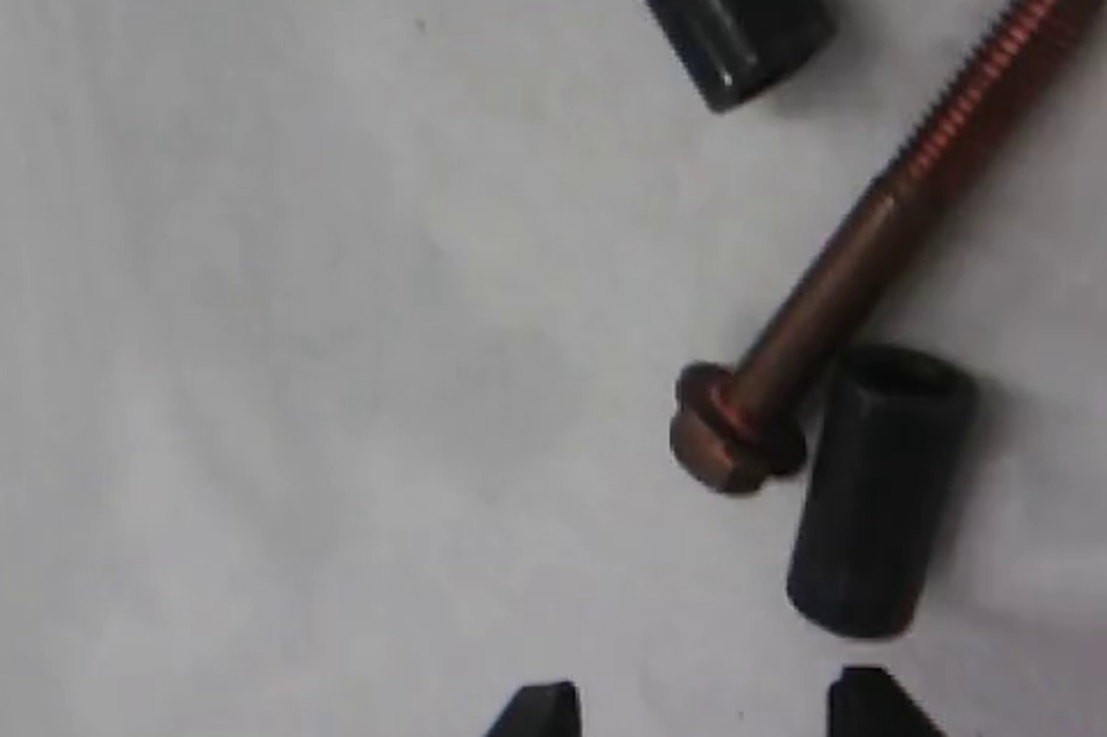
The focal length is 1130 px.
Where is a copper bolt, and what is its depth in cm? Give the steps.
Location: (733, 431)
Edges: (693, 475), (1101, 9)
Size in the image = sqrt((1101 - 693)^2 + (475 - 9)^2) = 619 px
Real size: about 6.8 cm
Depth = focal length * real size / size in the image = 1130 * 6.8 / 619 = 12.4 cm
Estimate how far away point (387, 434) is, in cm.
18.1
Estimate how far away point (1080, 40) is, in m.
0.12
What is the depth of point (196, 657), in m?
0.22
